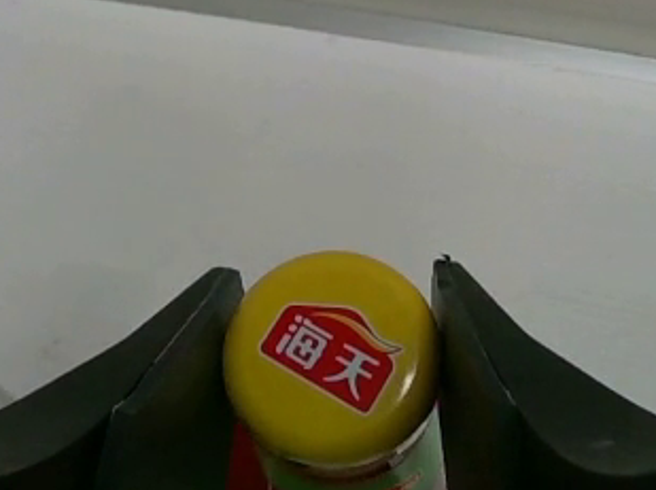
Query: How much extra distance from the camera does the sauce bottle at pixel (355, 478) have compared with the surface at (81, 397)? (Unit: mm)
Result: 31 millimetres
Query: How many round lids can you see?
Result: Just one.
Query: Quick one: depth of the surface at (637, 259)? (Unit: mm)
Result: 413 millimetres
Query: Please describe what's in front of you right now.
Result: A container with a yellow round lid is between my dark gripper fingers, and the lid has a red label with white Chinese characters on it. Behind it is a plain, pale surface with little else in view.
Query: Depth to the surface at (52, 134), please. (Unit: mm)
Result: 458 millimetres
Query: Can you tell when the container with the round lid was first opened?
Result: No, I can't tell from the photo when it was first opened, or whether it has been.
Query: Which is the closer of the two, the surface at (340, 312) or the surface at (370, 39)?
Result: The surface at (340, 312)
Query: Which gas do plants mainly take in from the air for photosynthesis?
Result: Carbon dioxide.
